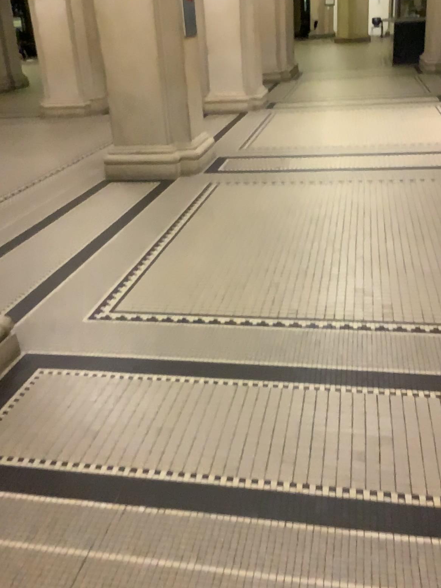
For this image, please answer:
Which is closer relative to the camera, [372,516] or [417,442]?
[372,516]

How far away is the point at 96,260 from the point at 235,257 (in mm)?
854

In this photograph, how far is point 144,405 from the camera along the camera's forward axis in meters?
2.31

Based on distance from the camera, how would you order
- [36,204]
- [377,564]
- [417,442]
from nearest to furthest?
[377,564]
[417,442]
[36,204]

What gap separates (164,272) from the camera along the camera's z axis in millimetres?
3480

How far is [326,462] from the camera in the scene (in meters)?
1.94

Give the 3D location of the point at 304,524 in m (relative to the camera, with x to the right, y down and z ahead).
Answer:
(0.24, 0.65, 1.72)

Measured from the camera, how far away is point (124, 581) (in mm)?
1583

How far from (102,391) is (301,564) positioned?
111 centimetres

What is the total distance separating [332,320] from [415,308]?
41 cm

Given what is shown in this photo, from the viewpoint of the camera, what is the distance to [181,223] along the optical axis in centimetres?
425

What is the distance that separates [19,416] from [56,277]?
136 centimetres

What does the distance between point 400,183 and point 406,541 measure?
3627 mm

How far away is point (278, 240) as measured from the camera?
383 cm

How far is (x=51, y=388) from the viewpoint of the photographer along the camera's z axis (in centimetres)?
246

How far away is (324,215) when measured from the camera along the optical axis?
4.25 metres

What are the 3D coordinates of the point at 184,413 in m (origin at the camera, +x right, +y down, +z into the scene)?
(-0.13, 0.44, 2.24)

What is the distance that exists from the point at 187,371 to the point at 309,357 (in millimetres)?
512

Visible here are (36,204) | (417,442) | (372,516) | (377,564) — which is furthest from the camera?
(36,204)

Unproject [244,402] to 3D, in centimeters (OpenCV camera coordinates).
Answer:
(9, 41, 228)

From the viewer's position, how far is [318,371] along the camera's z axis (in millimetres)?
2438
